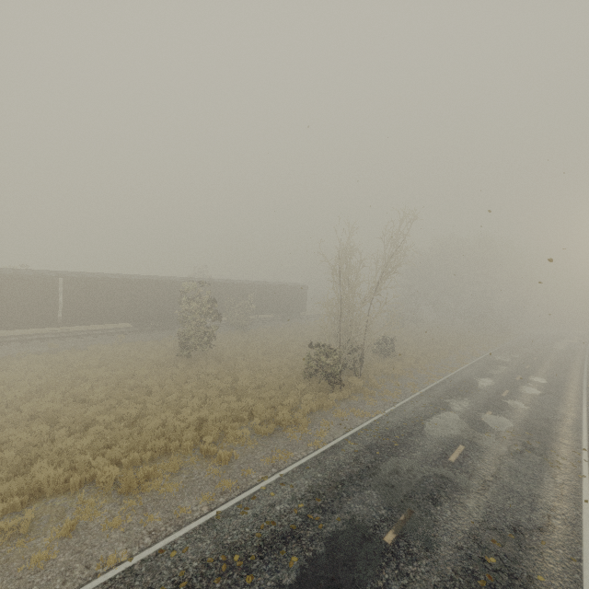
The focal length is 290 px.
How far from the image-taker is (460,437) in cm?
1276

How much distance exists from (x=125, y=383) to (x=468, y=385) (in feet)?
69.3

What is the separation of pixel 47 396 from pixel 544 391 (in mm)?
28738

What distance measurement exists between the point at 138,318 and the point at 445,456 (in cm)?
2370

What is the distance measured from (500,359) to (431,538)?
26.2 m

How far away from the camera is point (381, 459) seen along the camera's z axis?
10.8 metres

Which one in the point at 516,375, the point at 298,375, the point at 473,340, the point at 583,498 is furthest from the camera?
the point at 473,340

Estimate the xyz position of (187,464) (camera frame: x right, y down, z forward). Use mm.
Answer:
(-3658, 5793, 10047)

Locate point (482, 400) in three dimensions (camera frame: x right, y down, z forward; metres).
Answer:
(10.98, 6.20, 17.19)

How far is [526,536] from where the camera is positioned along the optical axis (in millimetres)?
7945

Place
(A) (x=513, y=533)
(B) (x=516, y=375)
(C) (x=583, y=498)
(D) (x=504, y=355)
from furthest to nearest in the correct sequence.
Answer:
(D) (x=504, y=355)
(B) (x=516, y=375)
(C) (x=583, y=498)
(A) (x=513, y=533)

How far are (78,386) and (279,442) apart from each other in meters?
10.8

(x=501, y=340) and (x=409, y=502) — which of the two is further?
(x=501, y=340)

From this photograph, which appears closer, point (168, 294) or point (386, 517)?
point (386, 517)

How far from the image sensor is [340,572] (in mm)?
6480

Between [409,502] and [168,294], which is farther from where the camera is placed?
[168,294]

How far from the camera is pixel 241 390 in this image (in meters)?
16.2

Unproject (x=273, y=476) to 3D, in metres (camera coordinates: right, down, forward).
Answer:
(-0.67, 5.91, 9.58)

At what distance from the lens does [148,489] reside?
866cm

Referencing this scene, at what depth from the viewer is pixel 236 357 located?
22.8 metres
